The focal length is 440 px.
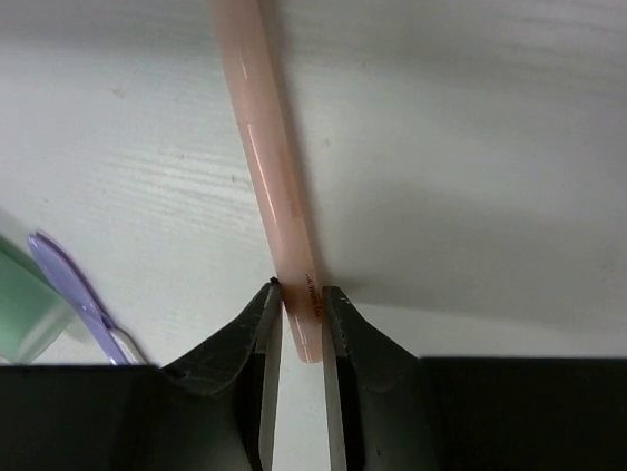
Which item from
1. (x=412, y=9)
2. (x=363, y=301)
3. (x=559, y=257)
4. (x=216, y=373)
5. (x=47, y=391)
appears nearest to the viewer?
(x=47, y=391)

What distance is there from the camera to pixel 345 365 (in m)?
0.080

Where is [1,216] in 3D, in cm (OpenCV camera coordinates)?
(-12.8, -0.8, 17.5)

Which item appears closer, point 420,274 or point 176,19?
point 176,19

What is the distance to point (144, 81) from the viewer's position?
131mm

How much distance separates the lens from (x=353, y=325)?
0.335 ft

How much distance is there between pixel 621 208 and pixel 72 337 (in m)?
0.219

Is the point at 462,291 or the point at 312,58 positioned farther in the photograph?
the point at 462,291

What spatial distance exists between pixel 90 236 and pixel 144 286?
0.093 feet

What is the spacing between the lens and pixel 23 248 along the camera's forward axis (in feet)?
0.594

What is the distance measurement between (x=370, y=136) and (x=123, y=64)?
0.255ft

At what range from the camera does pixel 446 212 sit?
0.128 metres

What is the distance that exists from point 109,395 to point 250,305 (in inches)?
3.47

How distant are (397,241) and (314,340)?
51mm

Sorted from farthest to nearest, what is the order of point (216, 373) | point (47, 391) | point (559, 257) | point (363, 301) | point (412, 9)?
point (363, 301) → point (559, 257) → point (412, 9) → point (216, 373) → point (47, 391)

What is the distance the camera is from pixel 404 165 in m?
0.125

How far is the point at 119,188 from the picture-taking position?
0.502 feet

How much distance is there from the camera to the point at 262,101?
0.399 feet

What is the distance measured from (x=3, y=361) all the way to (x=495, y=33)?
0.266 m

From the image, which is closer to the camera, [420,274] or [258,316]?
[258,316]

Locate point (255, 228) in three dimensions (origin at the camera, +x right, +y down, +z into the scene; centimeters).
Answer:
(-1.9, -0.2, 14.7)

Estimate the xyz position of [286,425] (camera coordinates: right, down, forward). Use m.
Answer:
(-0.012, 0.083, 0.192)

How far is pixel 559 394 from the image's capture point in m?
0.032
